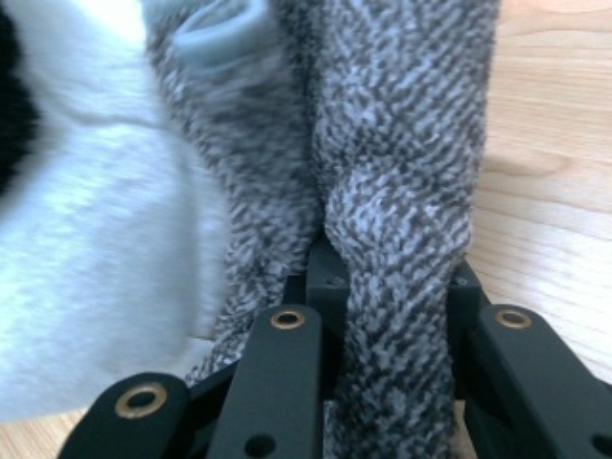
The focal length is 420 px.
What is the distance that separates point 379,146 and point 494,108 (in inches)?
3.66

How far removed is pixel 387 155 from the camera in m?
0.076

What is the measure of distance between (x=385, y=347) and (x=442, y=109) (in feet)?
0.143

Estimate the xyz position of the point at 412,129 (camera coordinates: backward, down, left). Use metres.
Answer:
(-0.073, -0.018, -0.019)

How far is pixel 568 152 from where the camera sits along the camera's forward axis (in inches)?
5.00

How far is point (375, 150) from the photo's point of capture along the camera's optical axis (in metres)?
0.076

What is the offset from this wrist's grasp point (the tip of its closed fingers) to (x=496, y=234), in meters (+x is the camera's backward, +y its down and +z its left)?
(-0.019, -0.007, -0.043)

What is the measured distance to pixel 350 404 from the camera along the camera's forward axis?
0.246 feet

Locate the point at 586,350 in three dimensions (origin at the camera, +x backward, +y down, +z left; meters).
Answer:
(-0.107, 0.033, -0.077)

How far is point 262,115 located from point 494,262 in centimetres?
8.5

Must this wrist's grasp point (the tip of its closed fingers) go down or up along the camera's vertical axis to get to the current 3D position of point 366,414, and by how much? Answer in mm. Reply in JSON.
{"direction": "down", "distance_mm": 24}

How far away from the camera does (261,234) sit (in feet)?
0.332

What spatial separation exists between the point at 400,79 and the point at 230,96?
0.126 feet

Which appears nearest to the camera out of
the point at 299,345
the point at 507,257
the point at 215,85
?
the point at 299,345

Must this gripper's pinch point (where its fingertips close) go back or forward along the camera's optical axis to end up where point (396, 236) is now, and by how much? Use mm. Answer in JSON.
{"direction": "back", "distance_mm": 37}

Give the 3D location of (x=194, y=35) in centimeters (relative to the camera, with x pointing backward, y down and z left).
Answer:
(-8.7, -4.0, 2.3)

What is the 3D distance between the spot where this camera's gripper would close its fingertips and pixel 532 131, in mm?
76

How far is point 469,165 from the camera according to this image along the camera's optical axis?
76 mm

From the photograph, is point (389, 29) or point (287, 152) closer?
point (389, 29)

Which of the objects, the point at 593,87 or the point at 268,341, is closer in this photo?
the point at 268,341

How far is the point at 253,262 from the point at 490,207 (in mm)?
81

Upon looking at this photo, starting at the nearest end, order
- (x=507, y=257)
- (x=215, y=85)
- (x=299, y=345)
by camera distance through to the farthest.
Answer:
(x=299, y=345) < (x=215, y=85) < (x=507, y=257)

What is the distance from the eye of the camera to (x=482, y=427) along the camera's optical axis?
68 millimetres

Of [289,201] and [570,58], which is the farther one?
[570,58]

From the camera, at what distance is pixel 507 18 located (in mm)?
155

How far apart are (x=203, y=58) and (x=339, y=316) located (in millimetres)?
60

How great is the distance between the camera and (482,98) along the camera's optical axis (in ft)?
0.249
